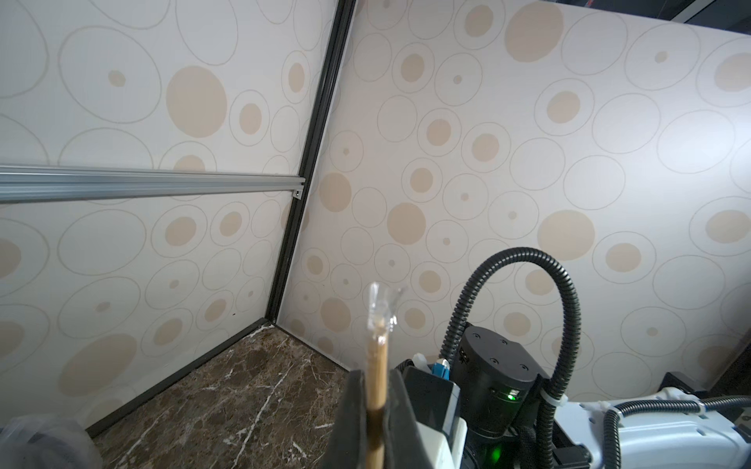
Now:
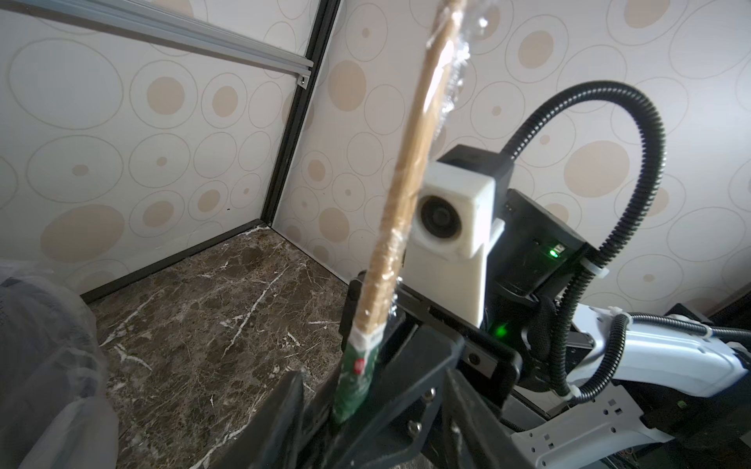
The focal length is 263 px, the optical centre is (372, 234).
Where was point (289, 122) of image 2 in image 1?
[287, 227]
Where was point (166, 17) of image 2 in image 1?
[184, 178]
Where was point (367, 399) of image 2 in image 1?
out of view
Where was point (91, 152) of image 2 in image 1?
[114, 289]
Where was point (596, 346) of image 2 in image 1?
moved
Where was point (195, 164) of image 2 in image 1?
[203, 280]
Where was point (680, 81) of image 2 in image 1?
[611, 156]
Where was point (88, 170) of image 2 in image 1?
[110, 305]
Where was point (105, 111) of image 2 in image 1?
[130, 254]
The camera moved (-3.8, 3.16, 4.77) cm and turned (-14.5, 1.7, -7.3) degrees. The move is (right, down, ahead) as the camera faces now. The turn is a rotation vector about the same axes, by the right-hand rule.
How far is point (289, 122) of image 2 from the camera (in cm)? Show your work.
Match in image 1: (287, 227)
Lens distortion: small, but non-square pixels can throw off triangulation
Depth ~ 70.8 cm
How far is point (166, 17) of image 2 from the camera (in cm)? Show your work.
Match in image 1: (184, 178)
Lens distortion: small, but non-square pixels can throw off triangulation
Depth ~ 33.8 cm
